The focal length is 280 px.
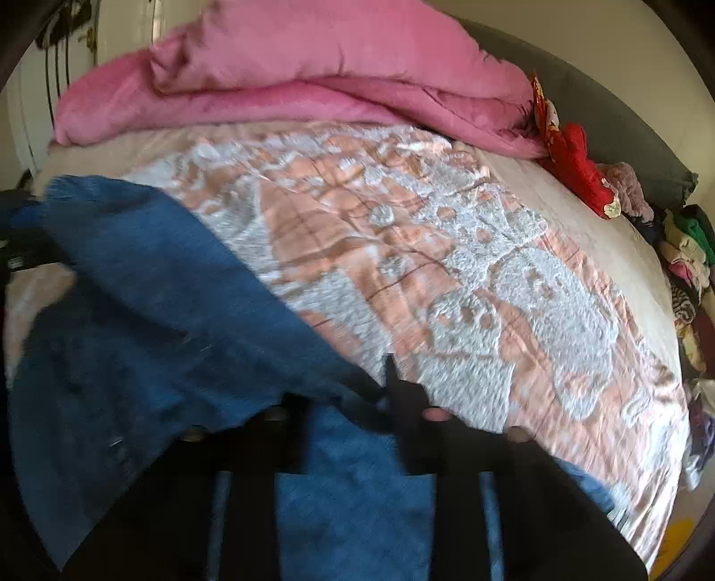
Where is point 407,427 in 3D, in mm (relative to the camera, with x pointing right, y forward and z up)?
(16, 77, -41)

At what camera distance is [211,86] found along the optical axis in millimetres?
244

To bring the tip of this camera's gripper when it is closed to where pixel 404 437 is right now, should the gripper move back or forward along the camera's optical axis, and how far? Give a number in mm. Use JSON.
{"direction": "back", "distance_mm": 56}

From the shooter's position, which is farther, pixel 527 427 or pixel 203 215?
pixel 203 215

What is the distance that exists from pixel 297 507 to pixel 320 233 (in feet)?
0.612

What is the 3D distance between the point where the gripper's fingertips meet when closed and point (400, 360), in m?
0.049

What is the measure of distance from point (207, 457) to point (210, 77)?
0.380 m

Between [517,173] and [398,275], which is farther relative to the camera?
[517,173]

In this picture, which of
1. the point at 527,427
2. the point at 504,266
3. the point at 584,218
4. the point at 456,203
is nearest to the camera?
the point at 527,427

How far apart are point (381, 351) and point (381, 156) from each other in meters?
0.258

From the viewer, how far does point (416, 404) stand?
0.089 meters

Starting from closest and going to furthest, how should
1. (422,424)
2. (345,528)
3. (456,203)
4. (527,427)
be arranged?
(422,424)
(345,528)
(527,427)
(456,203)

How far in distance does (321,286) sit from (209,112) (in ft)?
1.259

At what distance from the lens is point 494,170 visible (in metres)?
0.446

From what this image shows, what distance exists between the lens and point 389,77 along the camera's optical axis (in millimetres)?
322

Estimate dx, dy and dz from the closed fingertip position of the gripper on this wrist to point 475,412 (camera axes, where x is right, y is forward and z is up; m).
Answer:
(0.078, 0.027, -0.041)

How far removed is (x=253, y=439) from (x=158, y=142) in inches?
17.99

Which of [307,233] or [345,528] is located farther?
[307,233]

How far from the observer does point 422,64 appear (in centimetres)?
30.8

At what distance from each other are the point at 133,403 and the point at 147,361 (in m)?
0.027

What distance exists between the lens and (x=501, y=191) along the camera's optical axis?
1.051 ft

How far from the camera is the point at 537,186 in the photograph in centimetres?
47.9

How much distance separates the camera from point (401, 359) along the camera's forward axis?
0.556ft

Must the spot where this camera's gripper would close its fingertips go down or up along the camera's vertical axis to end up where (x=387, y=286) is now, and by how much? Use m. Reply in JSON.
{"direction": "up", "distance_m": 0.042}

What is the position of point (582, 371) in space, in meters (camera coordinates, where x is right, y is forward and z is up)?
(0.220, 0.189, -0.075)

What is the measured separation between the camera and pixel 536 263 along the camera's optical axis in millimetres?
273

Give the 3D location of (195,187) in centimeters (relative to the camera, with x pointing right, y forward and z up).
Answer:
(-16.2, 23.1, 10.9)
